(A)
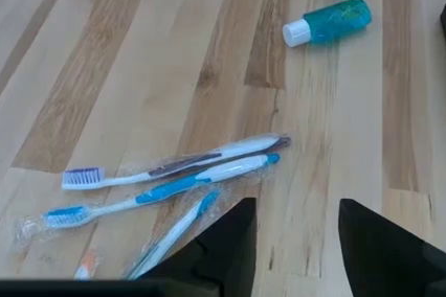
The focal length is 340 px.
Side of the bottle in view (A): right.
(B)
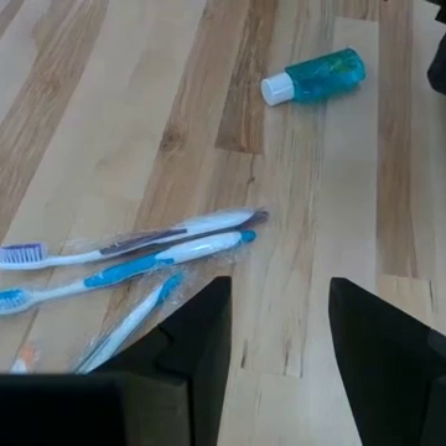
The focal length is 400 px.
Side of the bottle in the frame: right.
